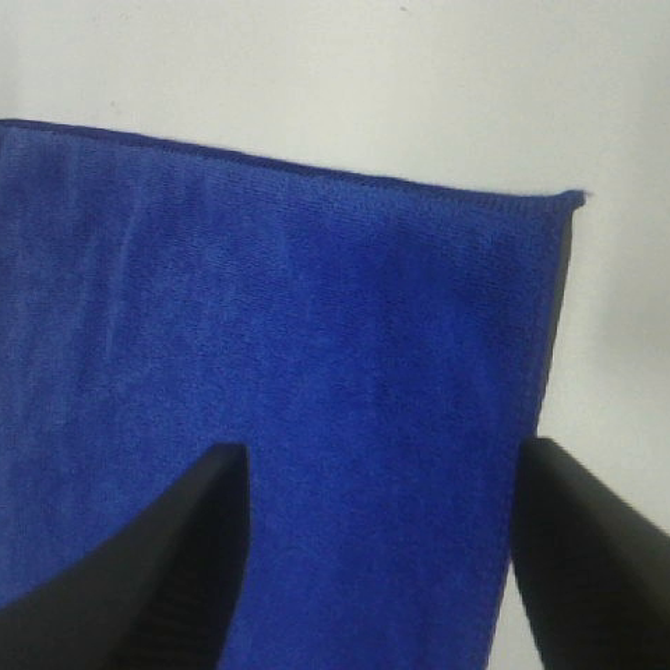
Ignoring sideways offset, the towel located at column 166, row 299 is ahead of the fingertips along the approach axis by 17.4 centimeters.
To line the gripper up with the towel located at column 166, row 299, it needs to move 8.3 centimeters left.
